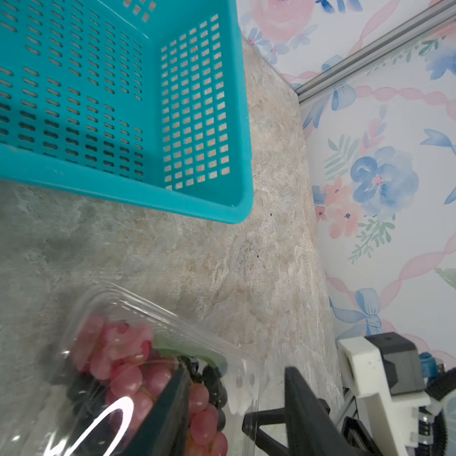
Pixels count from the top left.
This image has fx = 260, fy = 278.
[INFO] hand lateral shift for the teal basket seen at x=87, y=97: 5.4 inches left.
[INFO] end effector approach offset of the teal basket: 7.8 inches.
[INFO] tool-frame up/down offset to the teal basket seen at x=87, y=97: 3.4 inches up.
